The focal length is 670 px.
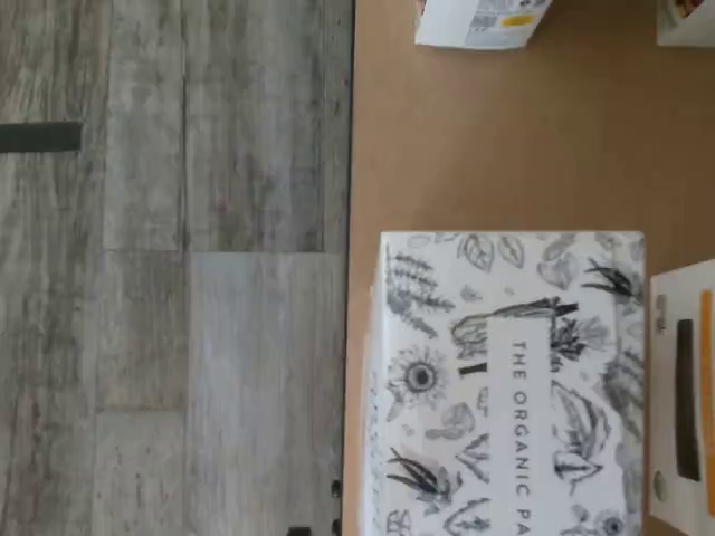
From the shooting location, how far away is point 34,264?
1.362 ft

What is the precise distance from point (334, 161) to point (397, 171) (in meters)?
0.086

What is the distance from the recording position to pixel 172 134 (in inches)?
16.71

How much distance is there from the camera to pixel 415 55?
14.01 inches

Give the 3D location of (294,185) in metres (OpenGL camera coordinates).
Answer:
(-0.046, 0.059, -0.424)

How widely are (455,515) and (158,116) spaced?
348mm

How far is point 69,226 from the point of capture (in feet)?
1.369

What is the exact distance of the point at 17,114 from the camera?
1.389ft

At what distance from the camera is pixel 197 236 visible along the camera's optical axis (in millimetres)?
419

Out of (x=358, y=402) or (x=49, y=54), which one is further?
(x=49, y=54)

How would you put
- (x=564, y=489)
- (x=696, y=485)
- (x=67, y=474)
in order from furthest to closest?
1. (x=67, y=474)
2. (x=696, y=485)
3. (x=564, y=489)

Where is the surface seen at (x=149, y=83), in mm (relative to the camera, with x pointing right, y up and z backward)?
(-137, 124, -427)

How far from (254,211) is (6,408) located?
18.9cm

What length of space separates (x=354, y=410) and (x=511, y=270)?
19.4 cm

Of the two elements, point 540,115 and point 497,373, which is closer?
point 497,373

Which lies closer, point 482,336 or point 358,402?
point 482,336

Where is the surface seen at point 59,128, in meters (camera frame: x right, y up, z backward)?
(-0.191, 0.094, -0.423)

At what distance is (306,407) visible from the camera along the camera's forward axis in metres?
0.412

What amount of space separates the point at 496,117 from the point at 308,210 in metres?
0.132

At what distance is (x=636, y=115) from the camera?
1.164 feet

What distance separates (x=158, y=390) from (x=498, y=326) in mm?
302

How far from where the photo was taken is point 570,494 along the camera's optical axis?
152 millimetres

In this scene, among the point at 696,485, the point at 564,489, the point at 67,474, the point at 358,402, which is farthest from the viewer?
the point at 67,474
